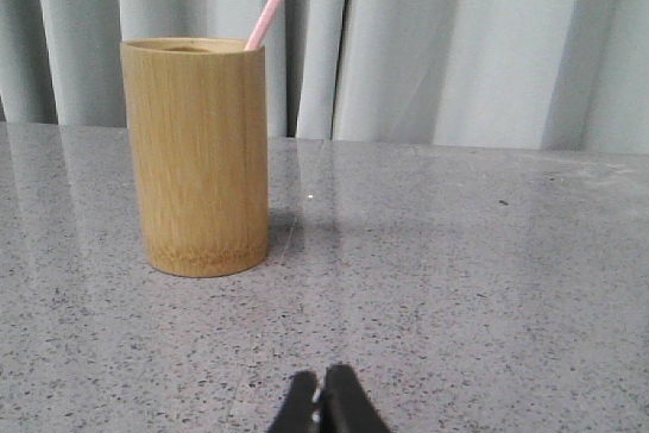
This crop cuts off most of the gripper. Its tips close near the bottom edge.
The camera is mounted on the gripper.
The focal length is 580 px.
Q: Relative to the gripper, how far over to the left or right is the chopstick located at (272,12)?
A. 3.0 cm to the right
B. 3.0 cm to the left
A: B.
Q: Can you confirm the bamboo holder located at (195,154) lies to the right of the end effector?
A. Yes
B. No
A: B.
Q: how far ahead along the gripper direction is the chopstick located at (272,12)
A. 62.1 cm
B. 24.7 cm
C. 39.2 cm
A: B.
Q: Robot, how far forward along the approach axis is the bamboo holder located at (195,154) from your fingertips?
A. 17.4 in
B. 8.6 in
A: B.
